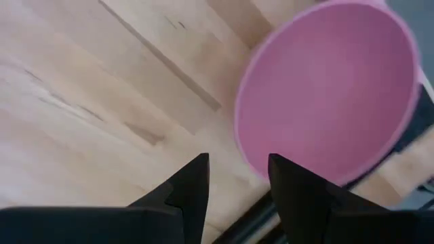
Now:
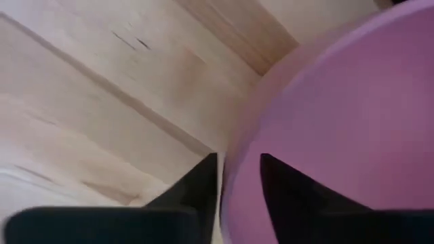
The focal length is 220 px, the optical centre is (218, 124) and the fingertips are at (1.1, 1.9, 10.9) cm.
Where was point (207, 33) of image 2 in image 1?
[221, 20]
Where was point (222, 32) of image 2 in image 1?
[229, 20]
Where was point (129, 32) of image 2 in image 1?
[174, 16]
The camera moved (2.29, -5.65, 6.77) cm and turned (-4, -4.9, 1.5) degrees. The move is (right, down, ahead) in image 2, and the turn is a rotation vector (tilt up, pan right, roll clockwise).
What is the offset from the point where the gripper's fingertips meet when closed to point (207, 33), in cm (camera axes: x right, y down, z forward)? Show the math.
Same point in image 1: (221, 20)
Lens distortion: small
With the camera's turn undone = (221, 20) rotated by (4, 4.9, -1.5) degrees = (237, 0)
Shift in y = 0 - 33 = -33 px
Pixels from centre = 0 - 124 = -124 px
Depth = (focal length × move down - pixels from centre × move ahead) / shift = (220 × (-5.65) - (-124) × 6.77) / (-33) = (-1243 - (-839.48)) / (-33) = -403.52 / (-33) = 12.2 cm
Right of the camera = (x - centre x) × depth / focal length = (207 - 218) × 12.2 / 220 = -0.6 cm
Down from the camera = (y - centre y) × depth / focal length = (33 - 124) × 12.2 / 220 = -5.0 cm
Offset = (right, down, depth) - fingertips = (-0.6, -5.0, 12.2) - (1.1, 1.9, 10.9) = (-1.7, -6.9, 1.3) cm
Between the fingers? no
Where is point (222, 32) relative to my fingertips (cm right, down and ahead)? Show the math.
Same point in image 1: (229, 20)
Lens distortion: small
With the camera's turn undone = (229, 20) rotated by (4, 4.9, -1.5) degrees = (246, -1)
Shift in y = -1 - 32 = -33 px
Pixels from centre = -1 - 124 = -125 px
Depth = (focal length × move down - pixels from centre × move ahead) / shift = (220 × (-5.65) - (-125) × 6.77) / (-33) = (-1243 - (-846.25)) / (-33) = -396.75 / (-33) = 12.0 cm
Right of the camera = (x - centre x) × depth / focal length = (222 - 218) × 12.0 / 220 = 0.2 cm
Down from the camera = (y - centre y) × depth / focal length = (32 - 124) × 12.0 / 220 = -5.0 cm
Offset = (right, down, depth) - fingertips = (0.2, -5.0, 12.0) - (1.1, 1.9, 10.9) = (-0.9, -6.9, 1.1) cm
Between the fingers? no
